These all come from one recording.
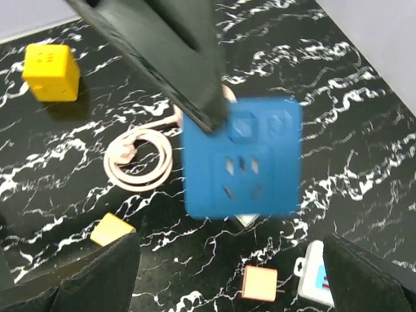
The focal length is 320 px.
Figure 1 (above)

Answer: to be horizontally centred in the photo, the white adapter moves left.
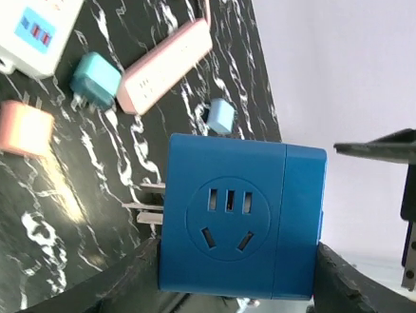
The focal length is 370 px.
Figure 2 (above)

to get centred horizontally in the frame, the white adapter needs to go right.
